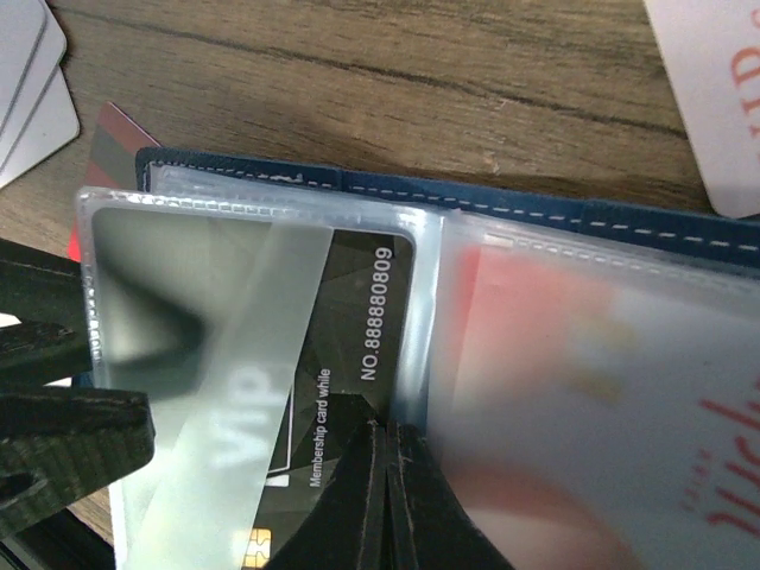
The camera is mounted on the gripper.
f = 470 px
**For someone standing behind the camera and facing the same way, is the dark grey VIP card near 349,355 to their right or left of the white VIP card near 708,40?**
Left

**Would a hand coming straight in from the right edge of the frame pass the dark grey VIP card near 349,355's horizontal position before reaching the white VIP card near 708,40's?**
No

